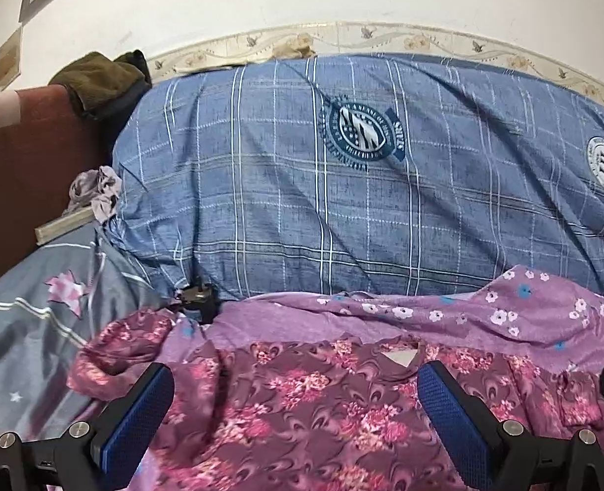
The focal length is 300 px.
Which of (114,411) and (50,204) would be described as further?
(50,204)

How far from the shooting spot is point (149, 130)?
472 mm

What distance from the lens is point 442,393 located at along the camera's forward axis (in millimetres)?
86

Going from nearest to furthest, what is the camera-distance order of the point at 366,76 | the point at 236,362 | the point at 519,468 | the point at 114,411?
the point at 519,468
the point at 114,411
the point at 236,362
the point at 366,76

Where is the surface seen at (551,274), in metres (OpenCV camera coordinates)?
(0.390, 0.033, 0.365)

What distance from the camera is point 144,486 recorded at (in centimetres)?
18.3

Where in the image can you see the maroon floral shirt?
(301, 432)

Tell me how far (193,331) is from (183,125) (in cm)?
33.2

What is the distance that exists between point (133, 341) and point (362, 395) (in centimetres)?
29.2

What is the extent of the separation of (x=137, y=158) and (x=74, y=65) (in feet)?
1.268

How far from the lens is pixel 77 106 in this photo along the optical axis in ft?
1.724

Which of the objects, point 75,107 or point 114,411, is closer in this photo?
point 114,411

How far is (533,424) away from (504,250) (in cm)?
25.8

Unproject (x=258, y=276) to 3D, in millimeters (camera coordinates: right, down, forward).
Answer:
(-63, 44, 449)

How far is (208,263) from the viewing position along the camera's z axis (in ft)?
1.507

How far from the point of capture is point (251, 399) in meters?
0.279

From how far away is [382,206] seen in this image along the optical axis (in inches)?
16.65

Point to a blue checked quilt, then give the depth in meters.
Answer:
(390, 196), 0.421 meters

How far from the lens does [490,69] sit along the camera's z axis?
40.1 centimetres
